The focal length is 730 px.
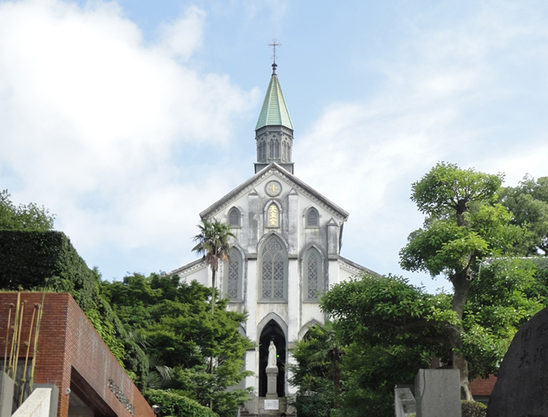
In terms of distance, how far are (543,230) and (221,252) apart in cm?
1809

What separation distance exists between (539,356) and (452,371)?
102 inches

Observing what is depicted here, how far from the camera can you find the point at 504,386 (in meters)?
6.70

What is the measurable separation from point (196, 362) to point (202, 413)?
6892mm

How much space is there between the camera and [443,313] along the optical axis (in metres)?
15.1

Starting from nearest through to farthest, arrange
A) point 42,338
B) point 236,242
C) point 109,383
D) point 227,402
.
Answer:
point 42,338 → point 109,383 → point 227,402 → point 236,242

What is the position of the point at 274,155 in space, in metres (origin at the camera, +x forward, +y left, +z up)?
(56.94, -0.03, 4.13)

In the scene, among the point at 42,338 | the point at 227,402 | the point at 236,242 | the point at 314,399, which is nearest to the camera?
the point at 42,338

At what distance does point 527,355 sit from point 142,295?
2957 centimetres

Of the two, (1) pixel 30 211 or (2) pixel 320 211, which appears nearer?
(1) pixel 30 211

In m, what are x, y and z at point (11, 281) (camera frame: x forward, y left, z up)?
(13.70, 4.94, -1.36)

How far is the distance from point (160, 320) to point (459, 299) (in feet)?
62.1

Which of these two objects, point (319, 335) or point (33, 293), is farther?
point (319, 335)

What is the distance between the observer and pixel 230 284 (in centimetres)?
4778

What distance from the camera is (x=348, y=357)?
90.0 feet

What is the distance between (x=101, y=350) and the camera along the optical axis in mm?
14258

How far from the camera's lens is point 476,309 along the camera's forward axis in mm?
16375

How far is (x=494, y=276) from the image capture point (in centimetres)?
1597

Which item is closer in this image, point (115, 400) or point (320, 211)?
point (115, 400)

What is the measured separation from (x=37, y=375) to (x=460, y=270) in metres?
9.08

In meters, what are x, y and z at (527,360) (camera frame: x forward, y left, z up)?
(6.39, -2.22, -1.33)

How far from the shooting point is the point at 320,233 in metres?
48.4

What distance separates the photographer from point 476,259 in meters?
16.0
